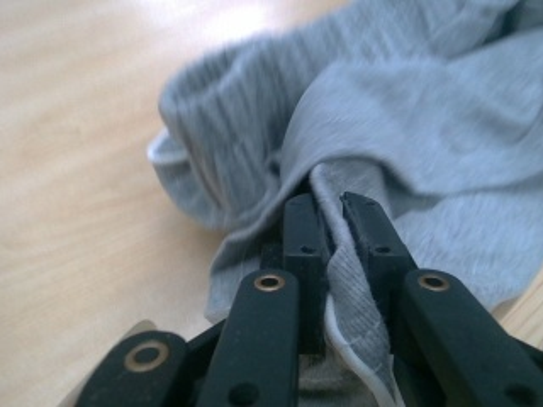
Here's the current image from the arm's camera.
Measure the straight-line distance from point (374,22) to point (14,129).
a) 13 cm b) 21 cm

b

For this image, is the camera closer to point (106,138) or not, when compared with point (82,380)?
a) Yes b) No

b

If you measured from the camera, would point (365,153) or point (498,158) be closer?
a) point (498,158) b) point (365,153)

b

Identify whichever of point (314,368) and point (14,129) lies farther from the camera.
a) point (14,129) b) point (314,368)

a

Quick check: how far is point (365,153) from point (498,158)?
a) 9 cm b) 16 cm

a

Estimate, in the real 3D scene, the distance from point (106,138) to point (314,368).
a) 36 cm b) 70 cm c) 9 cm d) 18 cm

d

Depth of point (374,22) from the viewer?
a) 30 cm b) 20 cm

b

